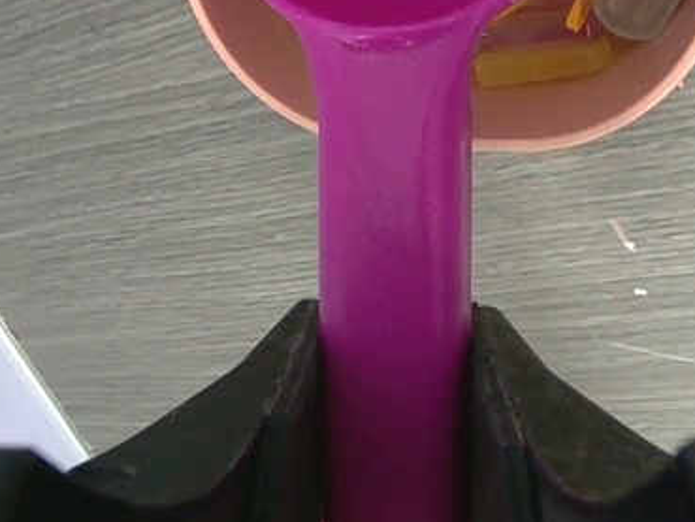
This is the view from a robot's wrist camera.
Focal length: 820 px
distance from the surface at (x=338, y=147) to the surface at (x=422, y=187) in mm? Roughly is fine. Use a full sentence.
As the crow flies, the surface at (x=338, y=147) to the surface at (x=422, y=187) is 14 mm.
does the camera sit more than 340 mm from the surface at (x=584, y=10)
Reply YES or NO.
NO
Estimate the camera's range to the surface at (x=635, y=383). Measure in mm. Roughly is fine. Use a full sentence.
Along the camera's viewing axis, the surface at (x=635, y=383) is 226 mm out.
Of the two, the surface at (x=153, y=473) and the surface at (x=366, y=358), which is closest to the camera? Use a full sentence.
The nearer to the camera, of the surface at (x=153, y=473) and the surface at (x=366, y=358), is the surface at (x=153, y=473).
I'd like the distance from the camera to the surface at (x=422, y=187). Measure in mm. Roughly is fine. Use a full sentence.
The surface at (x=422, y=187) sits 115 mm from the camera.
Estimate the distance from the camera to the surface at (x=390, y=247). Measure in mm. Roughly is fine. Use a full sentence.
In camera coordinates, the surface at (x=390, y=247) has a depth of 116 mm.
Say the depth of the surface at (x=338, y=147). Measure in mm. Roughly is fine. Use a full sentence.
The camera is separated from the surface at (x=338, y=147) by 118 mm.
